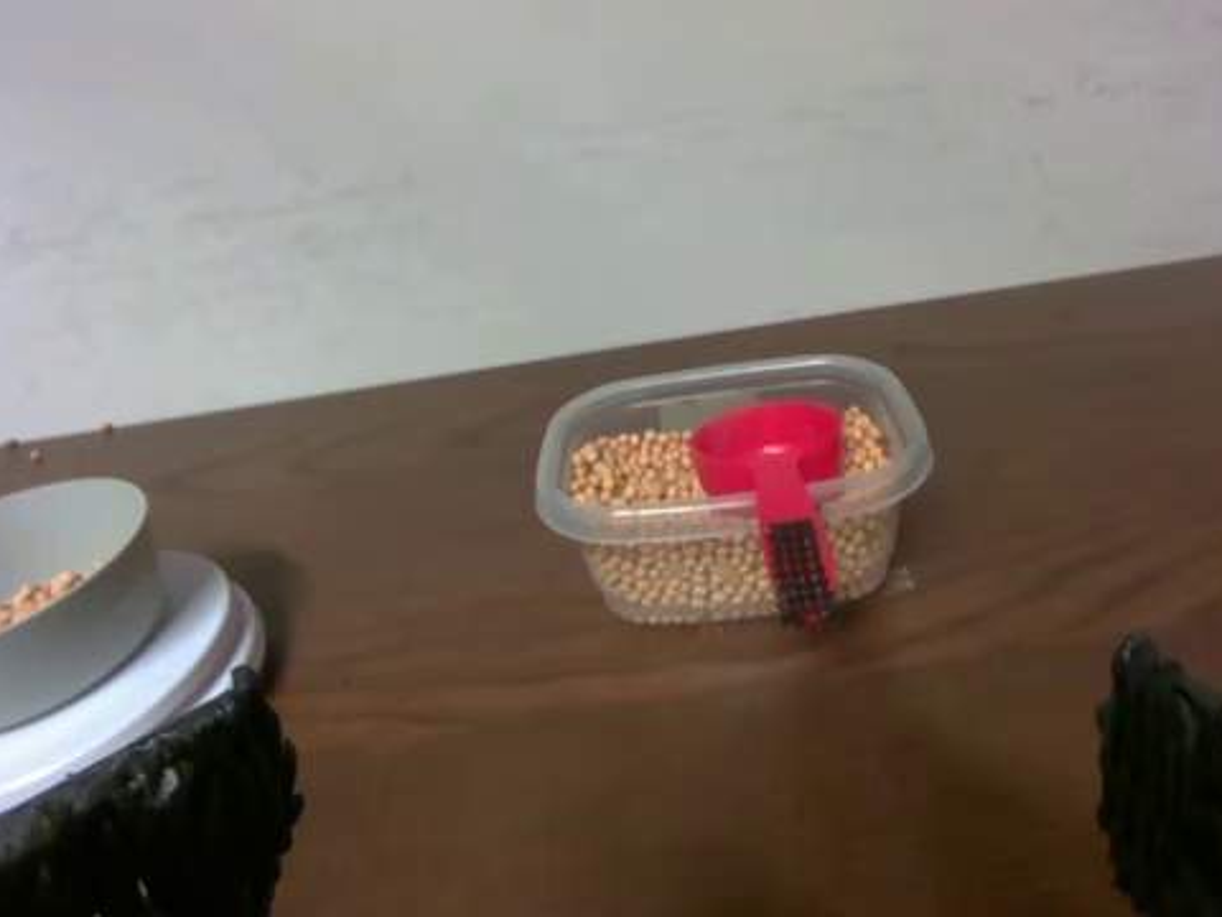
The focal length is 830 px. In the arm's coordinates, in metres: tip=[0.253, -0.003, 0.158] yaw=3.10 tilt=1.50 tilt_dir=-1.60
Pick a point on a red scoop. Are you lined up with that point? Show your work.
Red scoop: pixel (770, 447)
Going straight down, the gripper lands: below the image
Error right in the image ≈ 0.025 m
Error up in the image ≈ 0.238 m
Image right, in the arm's axes = (cos(yaw), sin(yaw)) = (cos(3.10), sin(3.10)) = (-0.999, 0.042)
Image up, in the arm's axes = (-sin(yaw), cos(yaw)) = (-0.042, -0.999)
Move = error right × image right + error up × image up = 0.025 × (-0.999, 0.042) + 0.238 × (-0.042, -0.999) = (-0.035, -0.237) m
Goal = tip + move = (0.253, -0.003) + (-0.035, -0.237) = (0.218, -0.240) m
Length of the move = √((-0.035)² + (-0.237)²) = 0.240 m
Lined up (within 0.02 m)? 0.240 ≥ 0.02, so no
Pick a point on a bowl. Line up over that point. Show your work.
Bowl: pixel (75, 523)
Going straight down, the gripper lands: below the image
Error right in the image ≈ -0.283 m
Error up in the image ≈ 0.235 m
Image right, in the arm's axes = (cos(yaw), sin(yaw)) = (cos(3.10), sin(3.10)) = (-0.999, 0.042)
Image up, in the arm's axes = (-sin(yaw), cos(yaw)) = (-0.042, -0.999)
Move = error right × image right + error up × image up = -0.283 × (-0.999, 0.042) + 0.235 × (-0.042, -0.999) = (0.273, -0.247) m
Goal = tip + move = (0.253, -0.003) + (0.273, -0.247) = (0.526, -0.250) m
Length of the move = √(0.273² + (-0.247)²) = 0.368 m
Lined up already (within 0.02 m)? 0.368 ≥ 0.02, so no
